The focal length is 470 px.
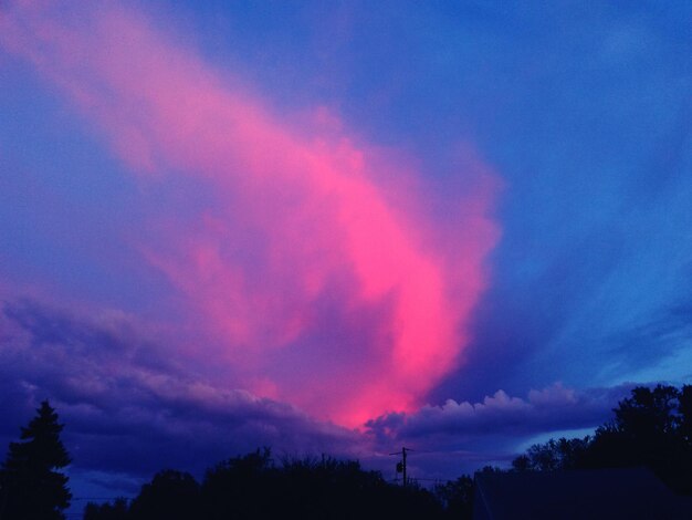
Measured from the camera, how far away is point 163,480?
6644cm

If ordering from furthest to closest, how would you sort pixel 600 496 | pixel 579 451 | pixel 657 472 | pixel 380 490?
1. pixel 579 451
2. pixel 657 472
3. pixel 380 490
4. pixel 600 496

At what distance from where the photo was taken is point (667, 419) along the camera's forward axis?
63062 millimetres

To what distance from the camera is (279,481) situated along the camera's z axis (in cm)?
3566

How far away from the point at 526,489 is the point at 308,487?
15285 millimetres

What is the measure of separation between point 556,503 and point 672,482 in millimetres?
29907

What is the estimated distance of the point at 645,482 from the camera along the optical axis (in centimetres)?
3253

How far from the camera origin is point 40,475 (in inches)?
2249

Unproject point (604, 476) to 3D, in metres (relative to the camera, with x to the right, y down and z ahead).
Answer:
(18.47, 15.46, 33.88)

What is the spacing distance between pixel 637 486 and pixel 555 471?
5111 mm

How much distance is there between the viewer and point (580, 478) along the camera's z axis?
110 ft

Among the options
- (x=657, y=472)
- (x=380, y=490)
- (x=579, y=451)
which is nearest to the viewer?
(x=380, y=490)

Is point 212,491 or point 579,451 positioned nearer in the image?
point 212,491

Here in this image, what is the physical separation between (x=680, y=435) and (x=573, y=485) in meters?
38.6

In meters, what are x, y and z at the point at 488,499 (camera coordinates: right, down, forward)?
(9.37, 15.78, 31.22)

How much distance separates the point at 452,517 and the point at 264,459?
2142 cm

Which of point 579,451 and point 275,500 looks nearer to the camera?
point 275,500

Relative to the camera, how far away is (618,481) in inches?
1299

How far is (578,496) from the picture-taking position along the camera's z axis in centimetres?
3136

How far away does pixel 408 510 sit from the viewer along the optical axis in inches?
1518

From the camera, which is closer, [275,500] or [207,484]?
[275,500]

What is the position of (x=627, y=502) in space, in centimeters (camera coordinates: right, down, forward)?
(1821, 1570, 3064)

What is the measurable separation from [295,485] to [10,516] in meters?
37.8
